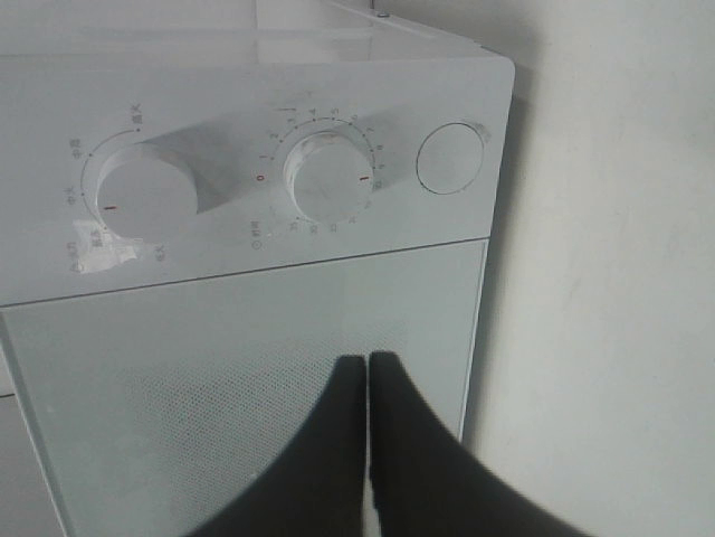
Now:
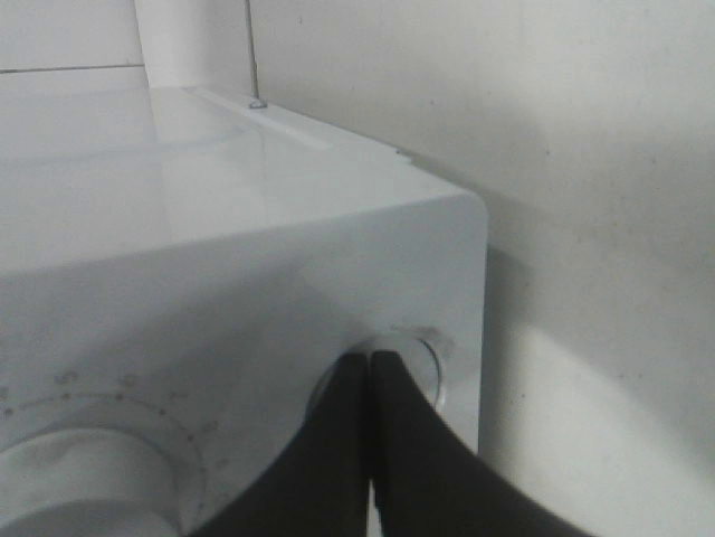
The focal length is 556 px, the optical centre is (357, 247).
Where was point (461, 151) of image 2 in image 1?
[510, 44]
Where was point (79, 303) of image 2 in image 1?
[344, 80]
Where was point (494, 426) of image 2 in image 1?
[507, 198]
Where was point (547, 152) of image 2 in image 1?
[550, 42]
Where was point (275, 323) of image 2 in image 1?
[412, 105]
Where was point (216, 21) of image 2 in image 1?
out of view
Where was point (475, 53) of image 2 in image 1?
out of view
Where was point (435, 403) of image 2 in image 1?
[477, 165]
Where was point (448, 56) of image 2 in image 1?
out of view
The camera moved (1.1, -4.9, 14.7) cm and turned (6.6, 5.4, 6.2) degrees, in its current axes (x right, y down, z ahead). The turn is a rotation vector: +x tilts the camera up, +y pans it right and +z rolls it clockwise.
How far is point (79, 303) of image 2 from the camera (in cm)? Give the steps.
Match in image 1: (344, 80)
Lens distortion: small
Corrected for the turn = (344, 80) rotated by (-6.6, -5.4, -6.2) degrees = (278, 152)
Parallax in x = 278 - 79 = 199 px
Pixels from centre = 278 - 357 = -79 px
Depth = (focal length · move right - pixels from centre · move ahead) / parallax = (556 · 1.1 - (-79) · 14.7) / 199 = (611.6 - (-1161.3)) / 199 = 1772.9 / 199 = 8.9 cm
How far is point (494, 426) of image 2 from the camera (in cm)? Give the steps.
Match in image 1: (507, 198)
Lens distortion: small
Corrected for the turn = (507, 198) rotated by (-6.6, -5.4, -6.2) degrees = (449, 250)
Parallax in y = 250 - 426 = -176 px
Pixels from centre = 250 - 247 = 3 px
Depth = (focal length · move down - pixels from centre · move ahead) / parallax = (556 · (-4.9) - 3 · 14.7) / (-176) = (-2724.4 - 44.1) / (-176) = -2768.5 / (-176) = 15.7 cm
